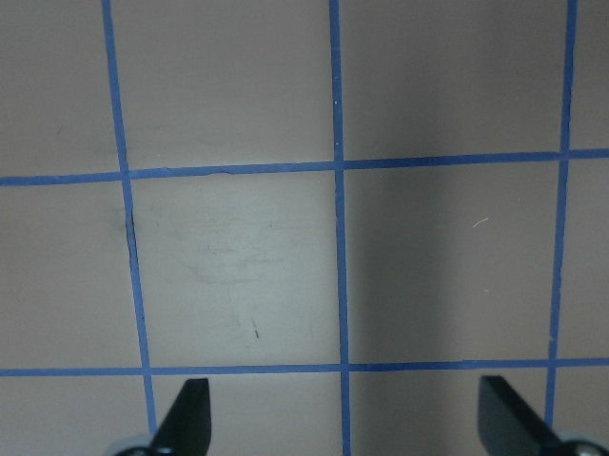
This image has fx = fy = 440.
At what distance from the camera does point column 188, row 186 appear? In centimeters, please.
Approx. 49 centimeters.
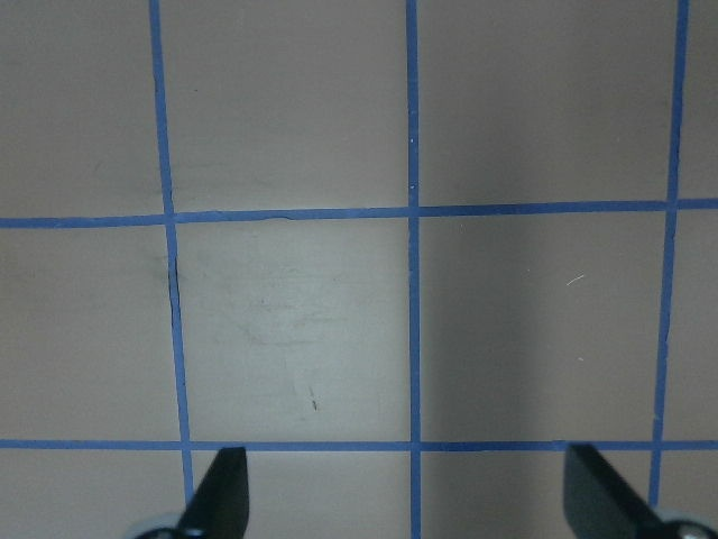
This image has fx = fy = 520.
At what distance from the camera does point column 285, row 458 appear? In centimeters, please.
Approx. 54 centimeters.
